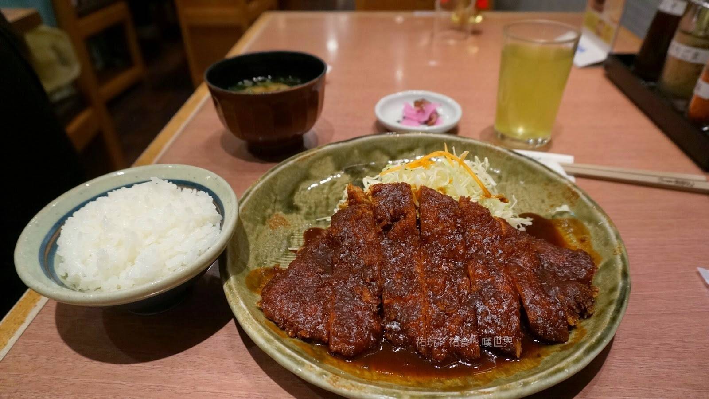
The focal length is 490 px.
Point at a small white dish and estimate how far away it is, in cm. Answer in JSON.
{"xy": [395, 111], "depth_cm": 46.4}
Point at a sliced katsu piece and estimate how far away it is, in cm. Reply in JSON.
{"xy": [446, 280], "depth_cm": 28.3}
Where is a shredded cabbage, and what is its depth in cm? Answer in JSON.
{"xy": [451, 182], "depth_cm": 35.4}
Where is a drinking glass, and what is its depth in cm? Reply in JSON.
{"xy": [533, 80], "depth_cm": 40.9}
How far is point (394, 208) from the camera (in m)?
0.313
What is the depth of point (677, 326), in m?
0.274
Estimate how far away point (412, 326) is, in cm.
25.9
